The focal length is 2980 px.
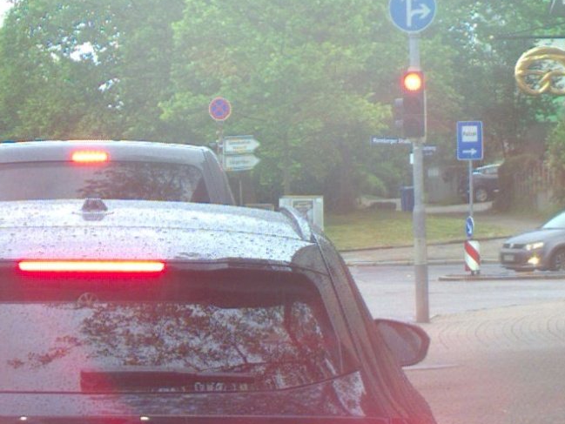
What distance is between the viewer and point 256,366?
6696 millimetres

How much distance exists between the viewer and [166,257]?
21.7ft

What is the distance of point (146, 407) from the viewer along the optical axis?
21.7ft

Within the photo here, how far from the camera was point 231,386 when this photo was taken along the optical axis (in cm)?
665

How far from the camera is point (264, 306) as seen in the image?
6740mm

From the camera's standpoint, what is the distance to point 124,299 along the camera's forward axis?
663cm

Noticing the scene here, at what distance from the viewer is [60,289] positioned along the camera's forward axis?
22.1 feet

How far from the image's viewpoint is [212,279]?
665cm

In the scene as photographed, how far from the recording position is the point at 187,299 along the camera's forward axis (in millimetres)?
6607
